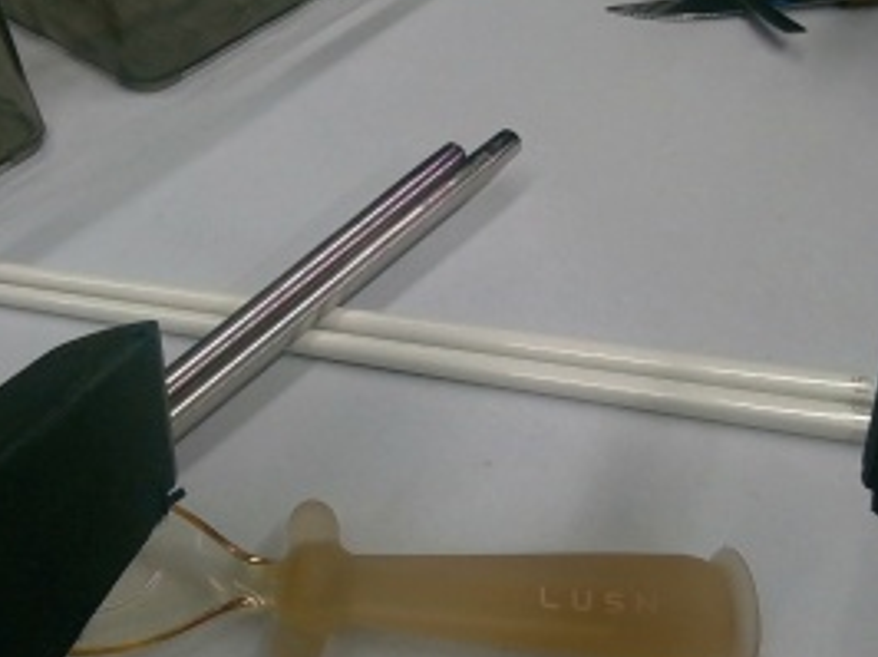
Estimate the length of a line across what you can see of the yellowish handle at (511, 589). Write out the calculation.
True size ≈ 8.7 cm
Edges: (275, 589), (750, 589)
Size in pixels = 750 − 275 = 475 px
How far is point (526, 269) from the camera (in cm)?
18.4
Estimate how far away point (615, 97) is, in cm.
23.9
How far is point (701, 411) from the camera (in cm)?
15.8
